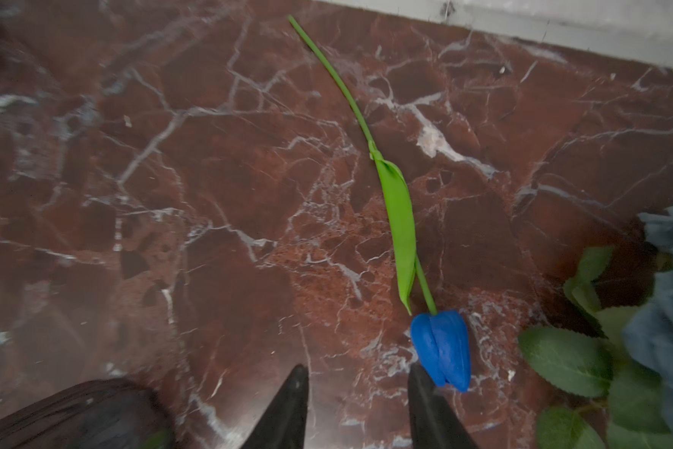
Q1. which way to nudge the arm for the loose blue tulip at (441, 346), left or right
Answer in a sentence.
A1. The loose blue tulip at (441, 346) lies to the gripper's right.

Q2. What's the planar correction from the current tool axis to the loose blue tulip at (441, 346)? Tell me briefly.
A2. Go 0.050 meters to the right and 0.038 meters down.

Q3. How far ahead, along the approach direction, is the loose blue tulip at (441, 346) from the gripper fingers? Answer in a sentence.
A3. The forward distance from the fingertips along the gripper's pointing direction to the loose blue tulip at (441, 346) is 0.045 meters.

